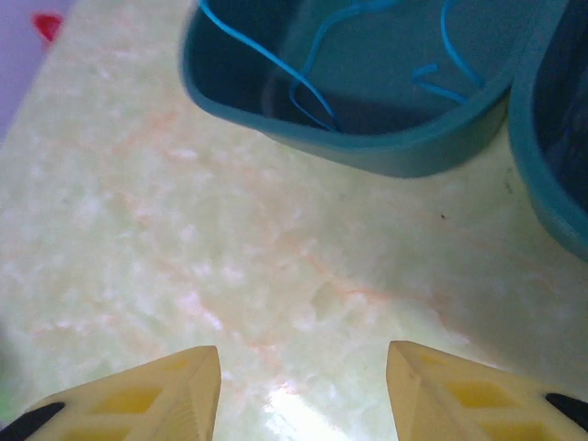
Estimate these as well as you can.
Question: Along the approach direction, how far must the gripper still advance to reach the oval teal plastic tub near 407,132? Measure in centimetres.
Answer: 4.8 cm

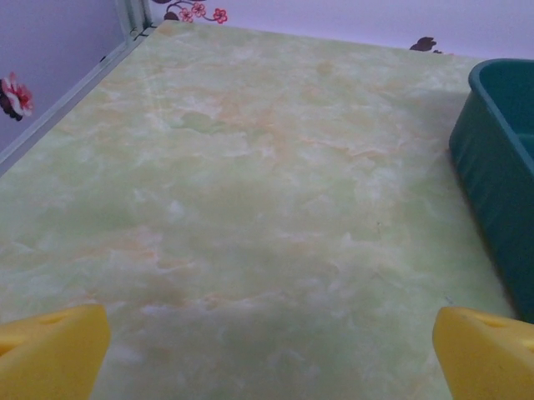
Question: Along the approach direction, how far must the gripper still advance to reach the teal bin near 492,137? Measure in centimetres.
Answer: 12.7 cm

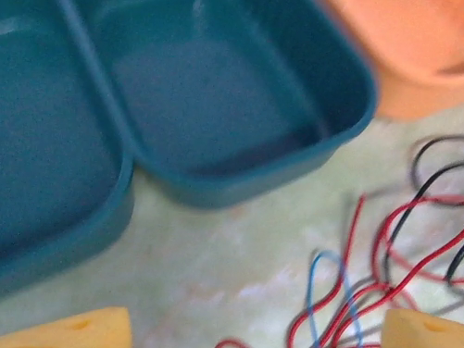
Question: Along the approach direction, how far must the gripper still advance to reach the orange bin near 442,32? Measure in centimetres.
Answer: 31.7 cm

